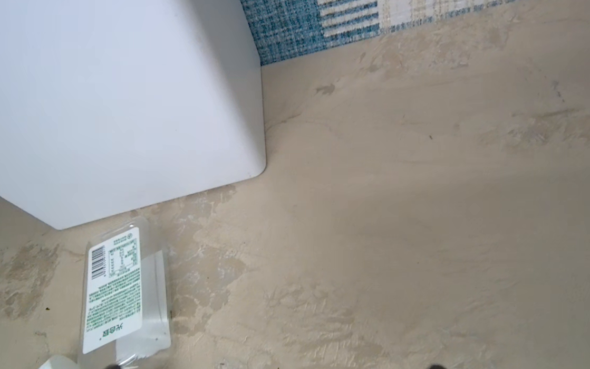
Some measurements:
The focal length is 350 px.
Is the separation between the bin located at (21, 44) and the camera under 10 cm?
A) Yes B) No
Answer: B
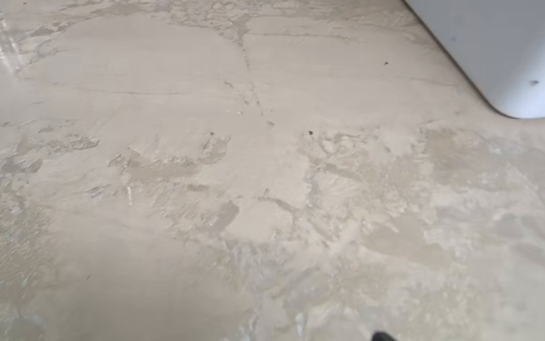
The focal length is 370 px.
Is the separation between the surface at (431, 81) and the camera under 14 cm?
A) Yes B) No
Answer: B
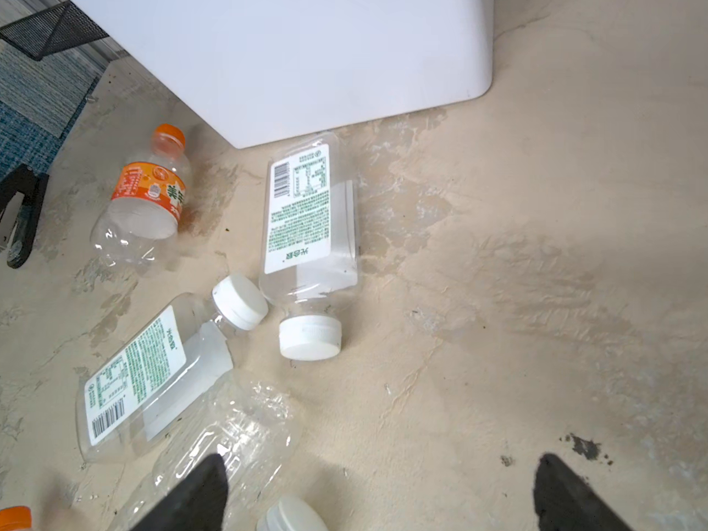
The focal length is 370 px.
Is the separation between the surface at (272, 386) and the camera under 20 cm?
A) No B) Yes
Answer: A
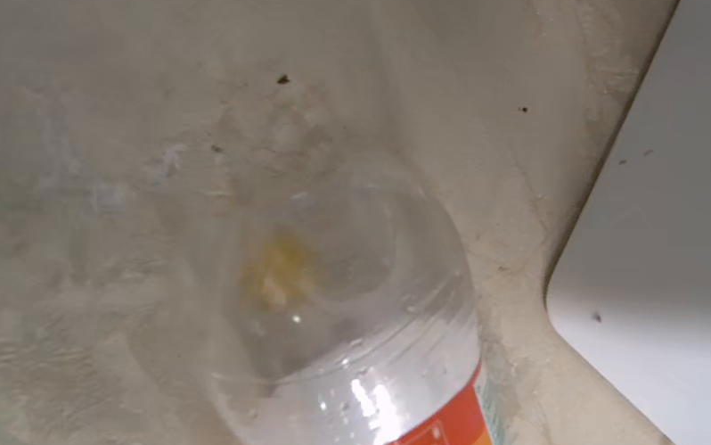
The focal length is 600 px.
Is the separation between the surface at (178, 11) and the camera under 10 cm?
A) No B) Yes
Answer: A
